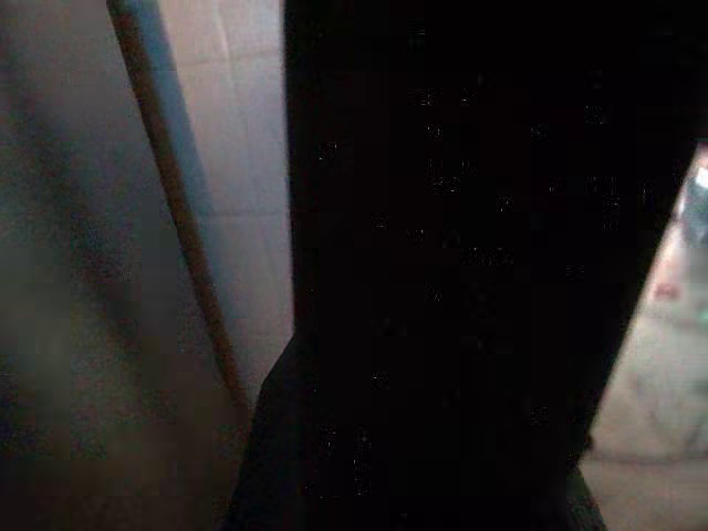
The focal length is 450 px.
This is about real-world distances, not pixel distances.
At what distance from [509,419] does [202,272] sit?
69.4cm

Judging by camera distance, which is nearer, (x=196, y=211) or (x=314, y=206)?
(x=314, y=206)

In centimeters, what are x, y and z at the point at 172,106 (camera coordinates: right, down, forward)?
(-25.7, -21.6, 63.1)

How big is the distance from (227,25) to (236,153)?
0.17 meters

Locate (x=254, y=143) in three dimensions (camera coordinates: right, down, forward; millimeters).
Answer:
(-143, -168, 649)

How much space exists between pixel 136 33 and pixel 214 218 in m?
0.28

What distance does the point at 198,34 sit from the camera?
59.8 centimetres

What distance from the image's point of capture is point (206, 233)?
2.307 ft

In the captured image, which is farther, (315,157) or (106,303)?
(106,303)

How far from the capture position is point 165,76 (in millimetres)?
610

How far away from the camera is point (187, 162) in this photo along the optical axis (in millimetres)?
662

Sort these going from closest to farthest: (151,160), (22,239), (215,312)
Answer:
(22,239) → (151,160) → (215,312)

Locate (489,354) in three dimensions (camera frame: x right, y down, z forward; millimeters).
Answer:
(14, 10, 47)

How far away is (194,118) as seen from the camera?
25.69 inches

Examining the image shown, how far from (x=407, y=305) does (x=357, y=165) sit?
1.5 centimetres

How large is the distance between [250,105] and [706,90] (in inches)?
25.34

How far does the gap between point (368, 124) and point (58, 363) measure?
563 millimetres

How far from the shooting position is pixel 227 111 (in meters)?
0.64

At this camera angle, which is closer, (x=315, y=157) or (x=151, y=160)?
(x=315, y=157)

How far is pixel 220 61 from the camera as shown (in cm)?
60.6

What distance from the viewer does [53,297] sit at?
477 mm

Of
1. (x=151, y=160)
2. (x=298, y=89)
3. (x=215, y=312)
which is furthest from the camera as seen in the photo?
(x=215, y=312)

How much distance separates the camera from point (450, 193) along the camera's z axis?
40 mm
